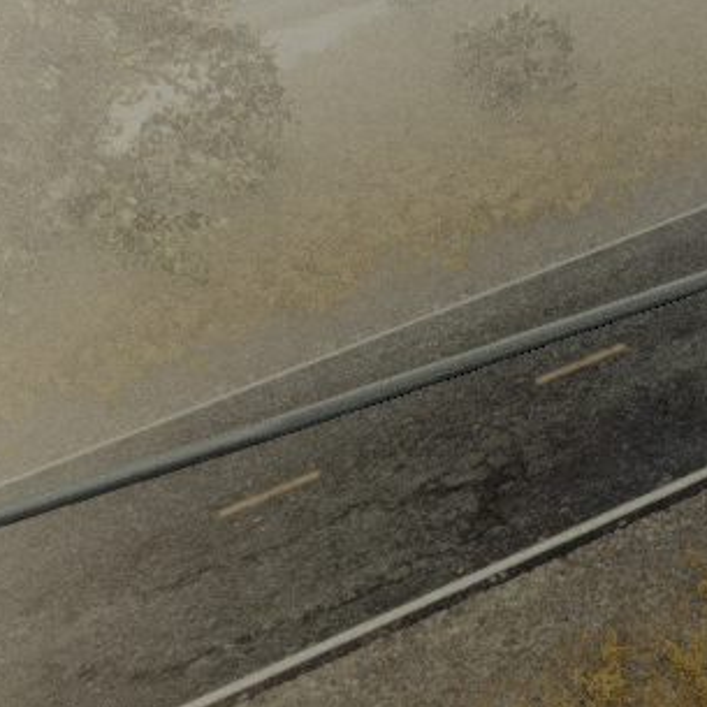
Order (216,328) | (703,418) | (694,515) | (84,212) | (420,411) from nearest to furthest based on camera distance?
(694,515)
(703,418)
(420,411)
(84,212)
(216,328)

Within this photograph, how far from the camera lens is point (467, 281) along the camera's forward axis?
1997 cm

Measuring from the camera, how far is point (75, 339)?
22.6 m

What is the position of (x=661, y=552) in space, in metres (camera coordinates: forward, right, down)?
(13.12, 5.61, 3.58)

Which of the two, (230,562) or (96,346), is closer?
(230,562)

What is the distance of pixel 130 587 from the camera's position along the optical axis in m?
15.5

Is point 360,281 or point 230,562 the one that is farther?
point 360,281

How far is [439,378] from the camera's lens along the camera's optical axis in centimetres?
209

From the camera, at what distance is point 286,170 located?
27119mm

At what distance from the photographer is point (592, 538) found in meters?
13.6

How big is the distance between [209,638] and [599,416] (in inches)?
344

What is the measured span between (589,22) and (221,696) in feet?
92.9

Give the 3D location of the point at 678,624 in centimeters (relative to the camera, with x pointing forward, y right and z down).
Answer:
(1219, 546, 451)

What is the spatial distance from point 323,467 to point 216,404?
153 inches

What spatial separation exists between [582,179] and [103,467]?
1568cm

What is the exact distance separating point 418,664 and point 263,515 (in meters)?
4.55

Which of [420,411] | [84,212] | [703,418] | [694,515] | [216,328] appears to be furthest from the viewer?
[216,328]

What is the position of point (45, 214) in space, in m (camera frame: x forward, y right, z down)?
(19.62, -7.72, -3.61)

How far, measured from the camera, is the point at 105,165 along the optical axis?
70.8ft

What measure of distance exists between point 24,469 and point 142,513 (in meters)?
4.24

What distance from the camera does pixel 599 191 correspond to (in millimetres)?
21396

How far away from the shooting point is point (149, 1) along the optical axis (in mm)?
16884

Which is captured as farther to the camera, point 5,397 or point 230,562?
point 5,397
